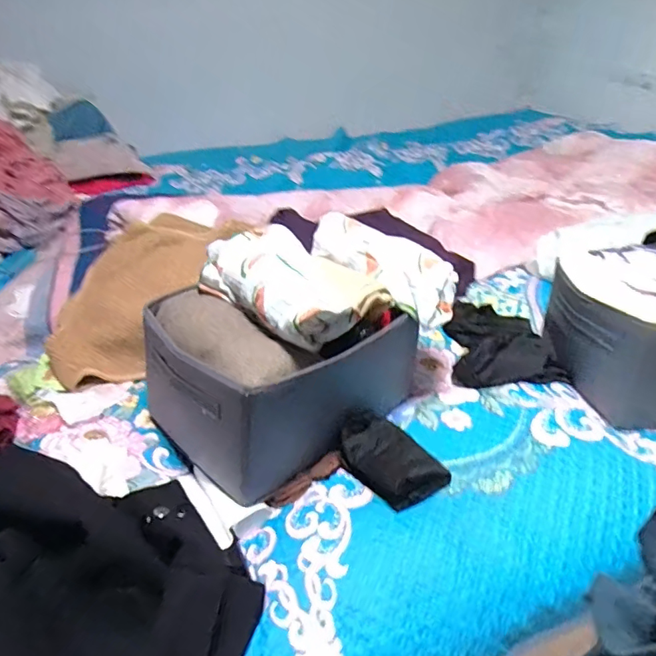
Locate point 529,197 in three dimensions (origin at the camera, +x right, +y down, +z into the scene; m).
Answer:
(0.562, -0.364, 1.400)

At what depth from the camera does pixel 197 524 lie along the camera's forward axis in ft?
1.87

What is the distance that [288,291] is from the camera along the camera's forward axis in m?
0.63

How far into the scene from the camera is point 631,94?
1.96 meters

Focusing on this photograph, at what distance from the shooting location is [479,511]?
2.093 feet

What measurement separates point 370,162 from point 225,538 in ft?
5.00

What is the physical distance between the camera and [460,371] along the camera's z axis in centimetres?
85.4

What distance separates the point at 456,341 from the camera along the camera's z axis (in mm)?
931

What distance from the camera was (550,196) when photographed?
142.4cm

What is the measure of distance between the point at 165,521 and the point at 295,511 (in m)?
0.17

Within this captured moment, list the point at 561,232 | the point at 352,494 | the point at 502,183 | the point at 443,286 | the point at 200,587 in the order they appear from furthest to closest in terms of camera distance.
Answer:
the point at 502,183 → the point at 561,232 → the point at 443,286 → the point at 352,494 → the point at 200,587

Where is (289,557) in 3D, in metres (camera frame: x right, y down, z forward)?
(-0.046, 0.269, 0.588)

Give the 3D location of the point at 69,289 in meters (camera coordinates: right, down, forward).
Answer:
(-0.495, -0.073, 0.959)

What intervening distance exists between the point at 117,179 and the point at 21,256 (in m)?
0.55

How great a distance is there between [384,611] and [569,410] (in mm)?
431

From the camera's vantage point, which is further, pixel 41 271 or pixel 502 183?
pixel 502 183

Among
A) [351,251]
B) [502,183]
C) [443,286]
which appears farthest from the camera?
[502,183]

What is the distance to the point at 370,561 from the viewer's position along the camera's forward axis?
572mm

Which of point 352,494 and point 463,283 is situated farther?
point 463,283

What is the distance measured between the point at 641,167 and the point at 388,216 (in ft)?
2.83

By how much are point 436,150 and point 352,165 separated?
1.271ft

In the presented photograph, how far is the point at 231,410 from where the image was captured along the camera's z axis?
1.901ft

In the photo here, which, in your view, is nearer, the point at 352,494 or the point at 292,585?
the point at 292,585
